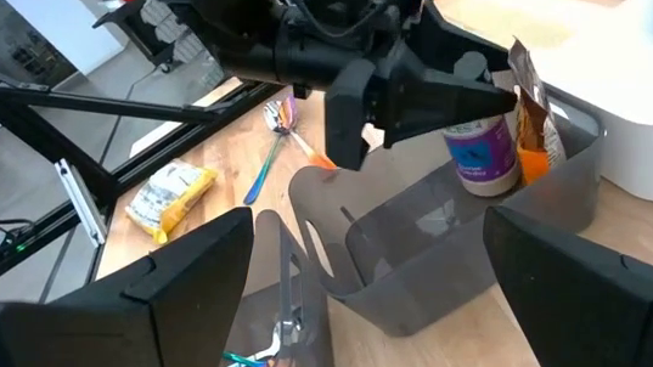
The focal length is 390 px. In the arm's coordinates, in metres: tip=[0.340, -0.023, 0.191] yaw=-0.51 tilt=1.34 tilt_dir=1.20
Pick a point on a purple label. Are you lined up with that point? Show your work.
Purple label: at (482, 157)
Spot straight below the gripper: below the image
Offset right in the image ≈ 0.041 m
Offset up in the image ≈ 0.144 m
Image right, in the arm's axes = (cos(yaw), sin(yaw)) = (cos(-0.51), sin(-0.51)) = (0.873, -0.488)
Image up, in the arm's axes = (-sin(yaw), cos(yaw)) = (0.488, 0.873)
Move = offset right * image right + offset up * image up = 0.041 * (0.873, -0.488) + 0.144 * (0.488, 0.873) = (0.106, 0.106) m
Goal = tip + move = (0.340, -0.023) + (0.106, 0.106) = (0.446, 0.083) m
Length of the move = sqrt(0.106^2 + 0.106^2) = 0.150 m
Lined up (within 0.02 m)? 0.150 >= 0.02, so no
